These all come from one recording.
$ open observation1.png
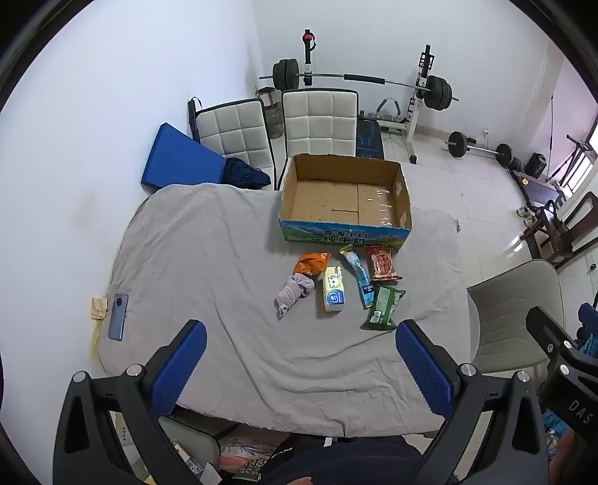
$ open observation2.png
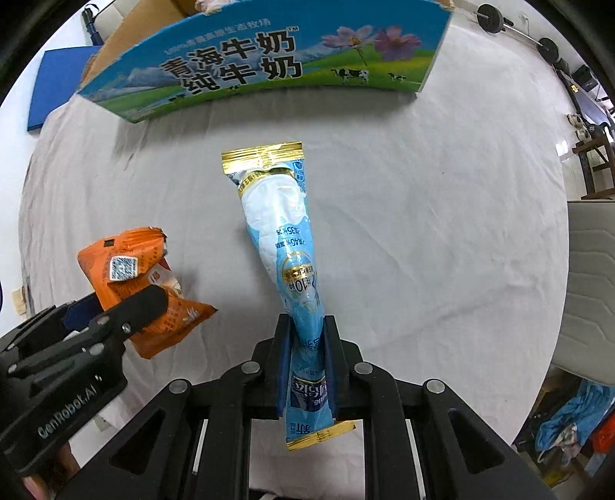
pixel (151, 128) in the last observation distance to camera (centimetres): 21
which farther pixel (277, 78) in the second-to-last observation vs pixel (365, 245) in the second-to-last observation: pixel (277, 78) in the second-to-last observation
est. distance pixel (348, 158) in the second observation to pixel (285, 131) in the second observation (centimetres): 6
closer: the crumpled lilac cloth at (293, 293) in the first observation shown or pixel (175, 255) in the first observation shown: crumpled lilac cloth at (293, 293) in the first observation shown
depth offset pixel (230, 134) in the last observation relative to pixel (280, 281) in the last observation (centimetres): 9
